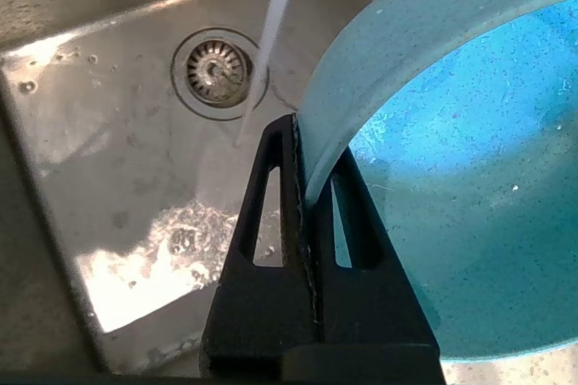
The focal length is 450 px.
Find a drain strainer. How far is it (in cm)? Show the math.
Position in the image: (216, 51)
Endpoints: (202, 115), (220, 28)
Size in the image = √((220 − 202)² + (115 − 28)²) = 89 px
Physical size ≈ 10.7 cm
Distance = focal length × physical size / size in the image = 450 × 10.7 / 89 = 54.1 cm
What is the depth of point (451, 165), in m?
0.164
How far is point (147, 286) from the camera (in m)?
0.470
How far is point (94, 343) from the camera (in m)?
0.441
